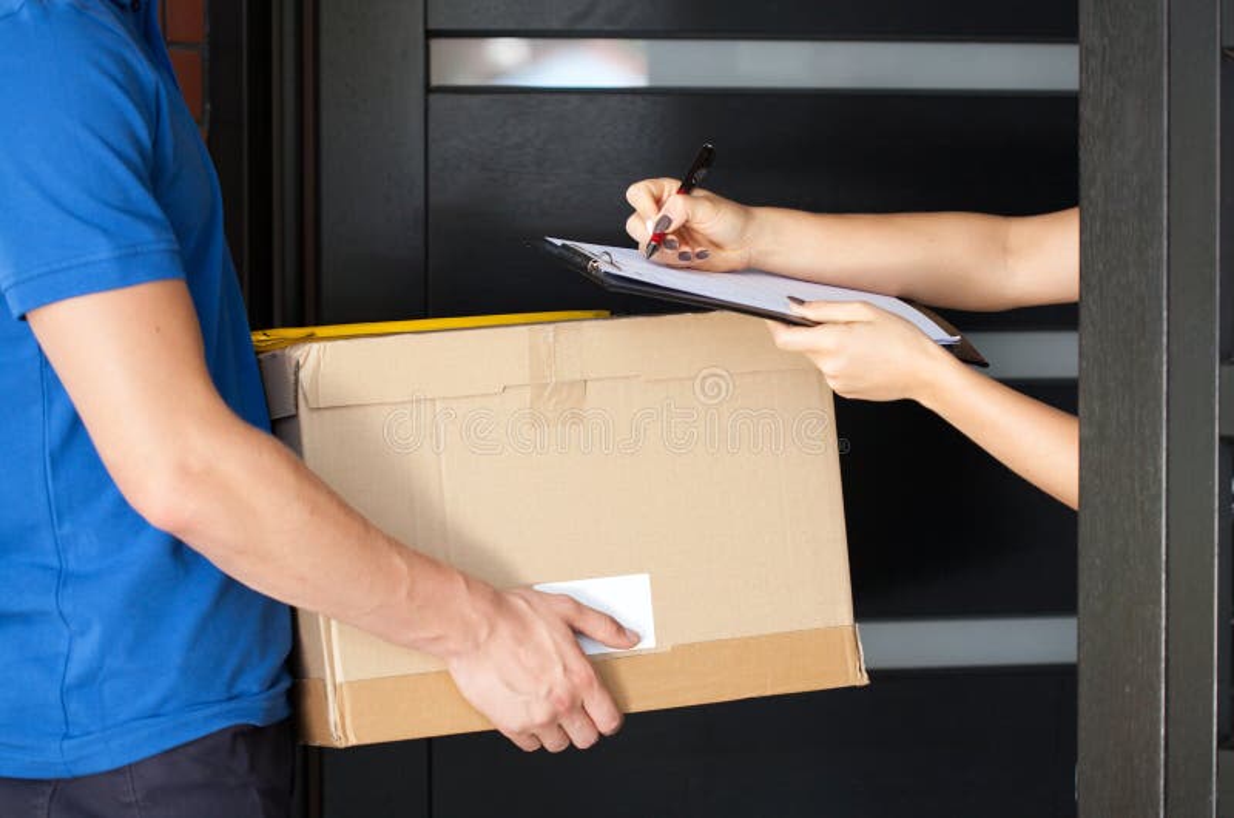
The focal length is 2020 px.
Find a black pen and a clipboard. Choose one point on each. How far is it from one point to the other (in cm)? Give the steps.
Black pen: pixel (685, 189), depth ≈ 158.2 cm
Clipboard: pixel (631, 286), depth ≈ 130.1 cm
Offset in the image plane ≈ 10.3 cm
Depth offset = 158.2 - 130.1 = 28.1 cm
Straight-line distance = √(offset in the image plane² + depth offset²) = √(10.3² + 28.1²) = 29.9 cm
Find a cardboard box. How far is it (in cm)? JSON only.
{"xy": [580, 503], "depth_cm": 142.7}
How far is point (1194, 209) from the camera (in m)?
1.076
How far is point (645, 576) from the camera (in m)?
1.436
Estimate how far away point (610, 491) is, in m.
1.430
